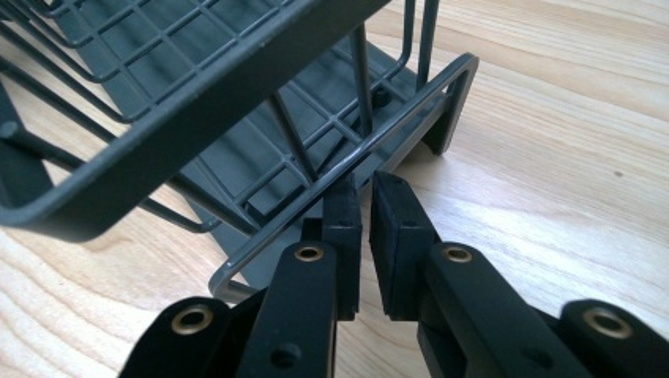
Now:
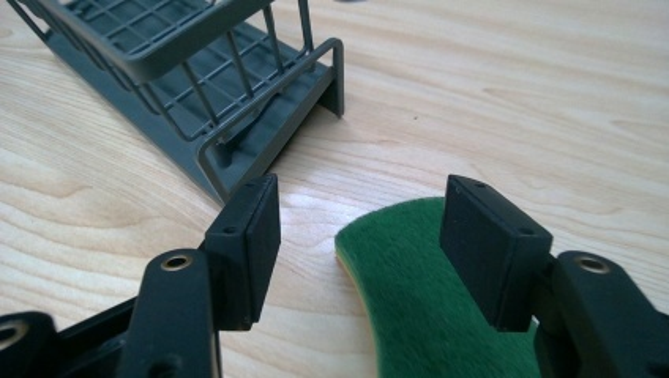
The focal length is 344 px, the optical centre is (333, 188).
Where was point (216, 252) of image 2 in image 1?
on the gripper
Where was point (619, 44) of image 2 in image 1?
out of view
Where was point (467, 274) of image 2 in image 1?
on the gripper
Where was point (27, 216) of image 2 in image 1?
[55, 275]
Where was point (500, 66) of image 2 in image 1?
out of view
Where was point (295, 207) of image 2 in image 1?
hidden
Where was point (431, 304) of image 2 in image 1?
out of view
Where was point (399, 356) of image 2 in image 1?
out of view
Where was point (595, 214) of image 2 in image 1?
out of view
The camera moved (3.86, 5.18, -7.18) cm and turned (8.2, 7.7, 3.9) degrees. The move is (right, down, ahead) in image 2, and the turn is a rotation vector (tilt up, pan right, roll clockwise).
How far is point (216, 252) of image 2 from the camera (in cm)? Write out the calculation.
Same point in image 1: it moves with the camera, so can't triangulate
Depth ~ 7.3 cm
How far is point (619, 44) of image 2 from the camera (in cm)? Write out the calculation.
Same point in image 1: out of view, so can't triangulate
Depth ~ 23.9 cm
